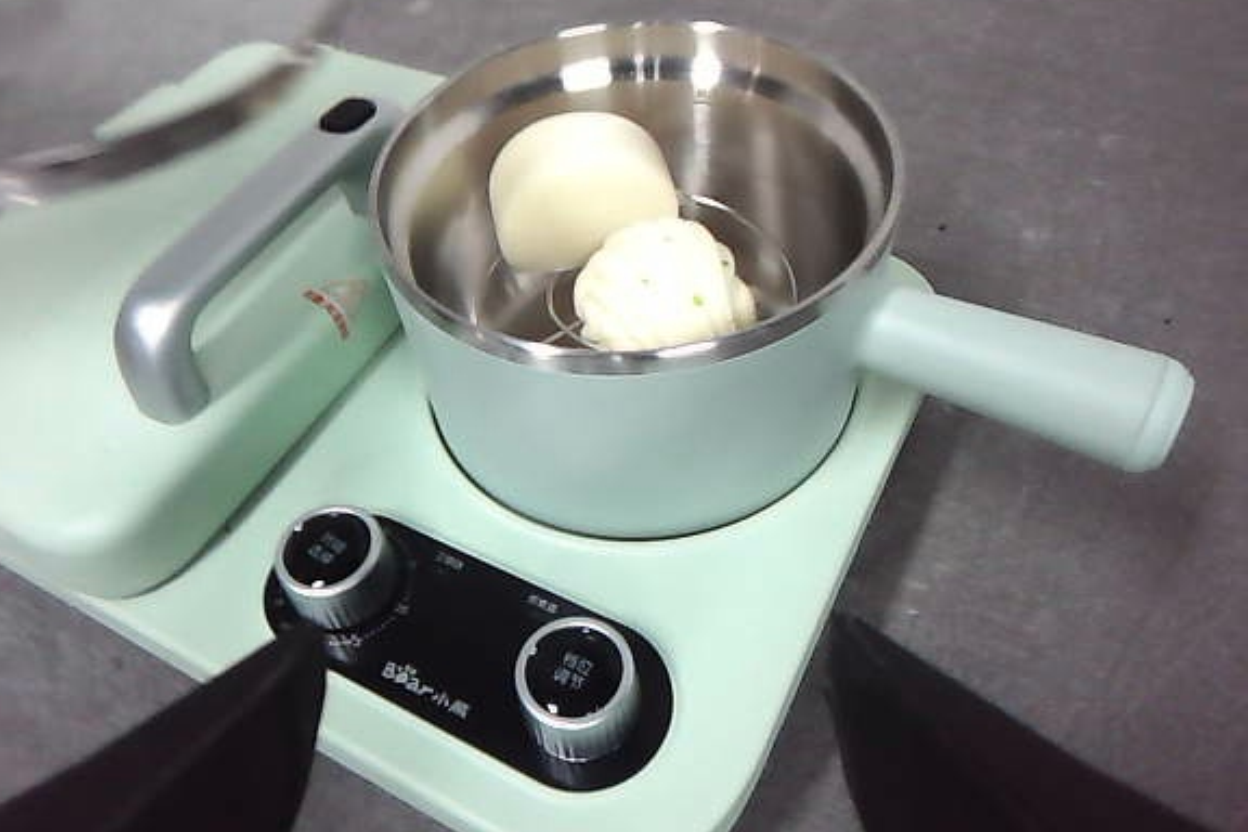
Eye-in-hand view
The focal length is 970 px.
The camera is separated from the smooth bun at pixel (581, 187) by 31.8 centimeters.
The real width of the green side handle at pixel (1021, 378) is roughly 2.8 centimeters.
